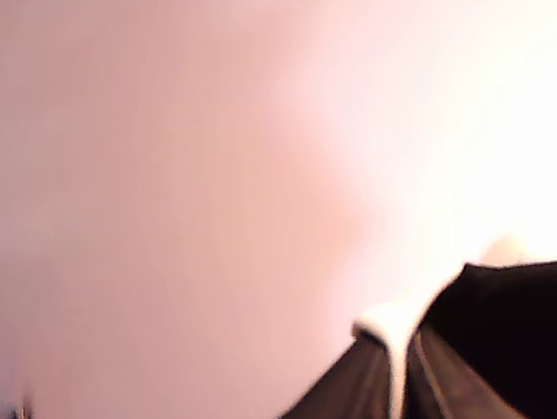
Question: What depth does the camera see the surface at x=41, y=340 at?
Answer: 67.8 centimeters

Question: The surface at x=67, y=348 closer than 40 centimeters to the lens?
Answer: no

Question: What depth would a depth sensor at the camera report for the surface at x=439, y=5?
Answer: 62.3 centimeters

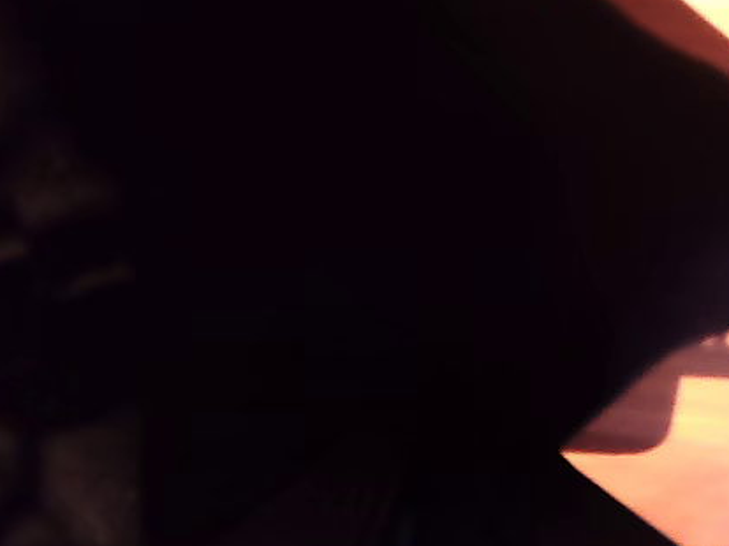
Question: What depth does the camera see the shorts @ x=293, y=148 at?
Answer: 12.0 centimeters

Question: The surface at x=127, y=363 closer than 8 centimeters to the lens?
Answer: no

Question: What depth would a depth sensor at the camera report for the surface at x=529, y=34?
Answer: 10.8 centimeters

